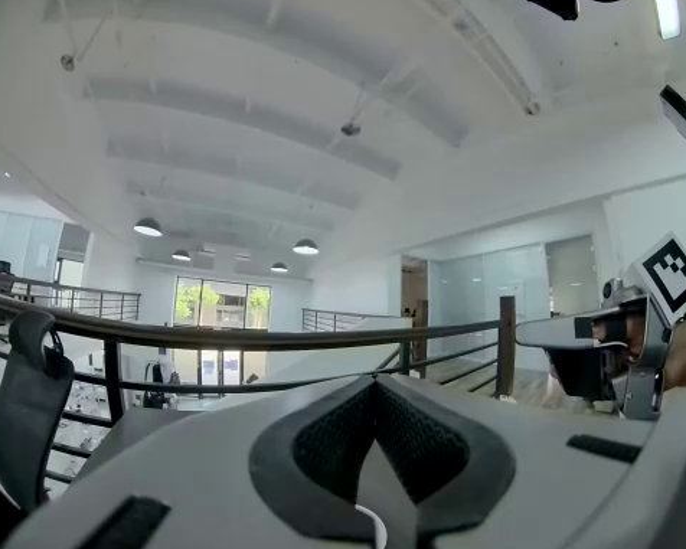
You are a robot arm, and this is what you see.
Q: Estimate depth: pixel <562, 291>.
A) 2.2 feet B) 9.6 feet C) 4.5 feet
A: B)
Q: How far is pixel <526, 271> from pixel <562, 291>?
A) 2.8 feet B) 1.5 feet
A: A)
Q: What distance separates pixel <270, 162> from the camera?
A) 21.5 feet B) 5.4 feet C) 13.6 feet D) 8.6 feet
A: C)
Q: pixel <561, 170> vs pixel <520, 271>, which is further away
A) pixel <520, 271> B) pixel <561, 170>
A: A)
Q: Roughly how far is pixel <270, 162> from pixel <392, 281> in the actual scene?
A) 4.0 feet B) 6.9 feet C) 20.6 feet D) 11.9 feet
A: D)
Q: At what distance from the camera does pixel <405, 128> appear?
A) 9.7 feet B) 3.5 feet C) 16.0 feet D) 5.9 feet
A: A)
